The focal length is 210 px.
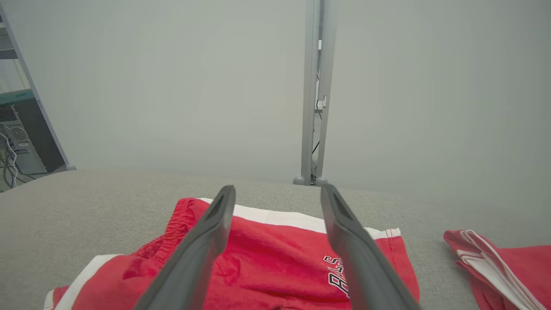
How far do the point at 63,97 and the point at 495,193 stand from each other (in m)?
1.477

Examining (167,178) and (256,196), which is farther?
(167,178)

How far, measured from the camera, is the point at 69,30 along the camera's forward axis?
624 millimetres

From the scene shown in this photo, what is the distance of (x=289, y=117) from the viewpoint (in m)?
0.644

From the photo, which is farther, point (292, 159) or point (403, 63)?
point (292, 159)

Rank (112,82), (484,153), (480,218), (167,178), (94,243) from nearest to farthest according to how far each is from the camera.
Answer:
(94,243) < (480,218) < (167,178) < (484,153) < (112,82)

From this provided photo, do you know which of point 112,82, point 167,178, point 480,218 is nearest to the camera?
point 480,218

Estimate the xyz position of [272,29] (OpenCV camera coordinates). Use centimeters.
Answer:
(-0.9, -37.5, 55.1)

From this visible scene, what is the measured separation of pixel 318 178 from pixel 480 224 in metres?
0.453

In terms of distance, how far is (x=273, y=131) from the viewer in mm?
670

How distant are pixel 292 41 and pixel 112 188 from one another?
0.546m

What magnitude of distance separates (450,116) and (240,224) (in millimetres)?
637

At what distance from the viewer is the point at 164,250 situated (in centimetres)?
24.2

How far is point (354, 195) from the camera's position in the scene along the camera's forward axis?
1.282 ft

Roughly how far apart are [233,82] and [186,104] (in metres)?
0.173

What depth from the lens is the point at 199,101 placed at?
2.191 ft

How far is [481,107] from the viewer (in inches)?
21.05

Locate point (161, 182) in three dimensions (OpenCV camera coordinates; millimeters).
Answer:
(-239, 20, 443)

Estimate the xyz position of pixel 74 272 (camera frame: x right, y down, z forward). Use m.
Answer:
(-0.230, 0.114, 0.233)

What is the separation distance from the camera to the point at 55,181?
0.457m

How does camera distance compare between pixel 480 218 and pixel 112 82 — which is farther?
pixel 112 82

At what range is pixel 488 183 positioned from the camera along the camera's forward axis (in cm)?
61.4

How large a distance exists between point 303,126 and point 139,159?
62.9 centimetres
